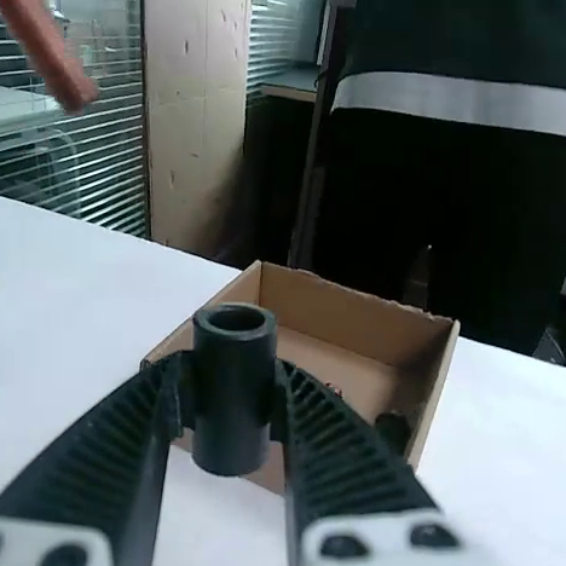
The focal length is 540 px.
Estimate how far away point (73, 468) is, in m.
0.093
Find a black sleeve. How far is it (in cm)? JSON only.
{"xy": [234, 387], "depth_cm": 12.5}
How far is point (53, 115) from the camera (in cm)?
98.8
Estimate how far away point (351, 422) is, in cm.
10.7
